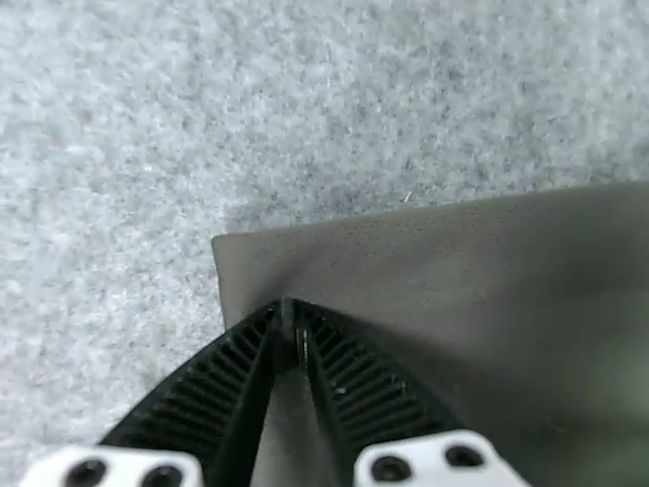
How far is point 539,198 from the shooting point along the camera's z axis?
11.7cm

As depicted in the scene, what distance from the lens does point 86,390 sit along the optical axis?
0.128m

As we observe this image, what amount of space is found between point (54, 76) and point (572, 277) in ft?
0.464

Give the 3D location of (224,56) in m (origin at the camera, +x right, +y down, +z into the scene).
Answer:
(-0.022, -0.045, 0.115)

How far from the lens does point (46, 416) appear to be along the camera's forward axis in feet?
0.424

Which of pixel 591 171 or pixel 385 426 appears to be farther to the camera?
pixel 591 171

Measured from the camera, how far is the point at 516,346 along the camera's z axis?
0.124 meters

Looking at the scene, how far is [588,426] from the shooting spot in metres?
0.129

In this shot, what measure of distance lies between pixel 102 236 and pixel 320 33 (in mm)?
76

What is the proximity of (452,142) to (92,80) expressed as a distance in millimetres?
92

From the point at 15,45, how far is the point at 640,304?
17.4 cm

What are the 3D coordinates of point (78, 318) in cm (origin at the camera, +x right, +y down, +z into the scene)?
(-6.3, 2.2, 12.5)

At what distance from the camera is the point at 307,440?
4.94 inches

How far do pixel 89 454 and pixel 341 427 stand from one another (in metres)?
0.042

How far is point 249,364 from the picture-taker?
10.3 centimetres

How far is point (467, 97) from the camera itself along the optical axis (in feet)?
0.390

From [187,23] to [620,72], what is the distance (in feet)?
0.364

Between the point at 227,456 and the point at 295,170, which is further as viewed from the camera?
the point at 295,170

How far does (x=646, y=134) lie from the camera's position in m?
0.122

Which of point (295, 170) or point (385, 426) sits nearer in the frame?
point (385, 426)

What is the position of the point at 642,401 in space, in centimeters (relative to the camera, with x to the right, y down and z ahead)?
(9.2, 4.6, 12.9)
